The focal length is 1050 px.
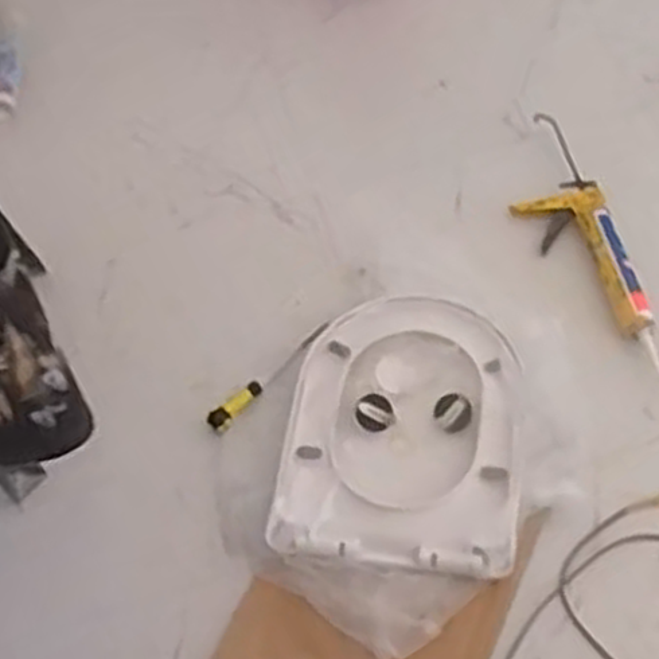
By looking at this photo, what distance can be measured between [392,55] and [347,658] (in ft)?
3.587

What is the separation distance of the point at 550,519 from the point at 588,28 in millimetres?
974

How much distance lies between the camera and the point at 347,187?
1752 mm

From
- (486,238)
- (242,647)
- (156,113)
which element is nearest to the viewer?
(242,647)

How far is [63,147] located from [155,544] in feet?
2.364

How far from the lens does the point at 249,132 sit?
1817mm

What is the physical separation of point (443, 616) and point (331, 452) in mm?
277

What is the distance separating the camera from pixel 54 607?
144.0 centimetres

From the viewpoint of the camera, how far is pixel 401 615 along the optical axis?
4.417 feet

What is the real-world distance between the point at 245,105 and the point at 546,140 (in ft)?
1.719

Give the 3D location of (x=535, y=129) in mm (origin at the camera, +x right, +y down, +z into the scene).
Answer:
(354, -342, 1780)

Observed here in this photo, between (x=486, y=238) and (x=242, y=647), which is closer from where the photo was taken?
(x=242, y=647)

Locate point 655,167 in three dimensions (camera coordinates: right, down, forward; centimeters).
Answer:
(54.7, -27.2, 172.3)

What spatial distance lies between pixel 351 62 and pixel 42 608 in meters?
1.067

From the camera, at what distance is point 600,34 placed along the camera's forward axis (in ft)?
6.236

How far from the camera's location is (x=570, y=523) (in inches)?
55.25

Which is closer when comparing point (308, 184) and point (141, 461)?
point (141, 461)

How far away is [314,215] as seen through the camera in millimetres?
1725

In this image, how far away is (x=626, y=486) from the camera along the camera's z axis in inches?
55.94

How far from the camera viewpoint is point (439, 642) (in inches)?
52.18

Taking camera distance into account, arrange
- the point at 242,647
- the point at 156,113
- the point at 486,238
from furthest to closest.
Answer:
the point at 156,113 → the point at 486,238 → the point at 242,647

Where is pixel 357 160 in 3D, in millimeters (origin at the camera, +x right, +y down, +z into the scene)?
(48, -286, 1783)
